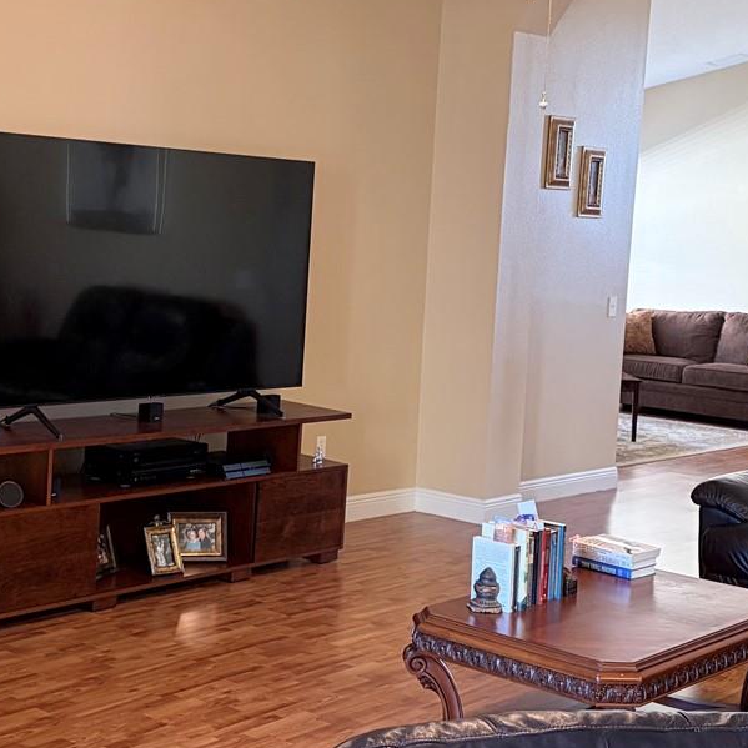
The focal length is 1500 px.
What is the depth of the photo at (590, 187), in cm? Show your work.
Endpoints: (592, 148), (587, 217)
Physical size: about 38.9 cm
Apparent size = sqrt((592 - 587)^2 + (217 - 148)^2) = 69 px
Depth = focal length * physical size / apparent size = 1500 * 38.9 / 69 = 845.7 cm
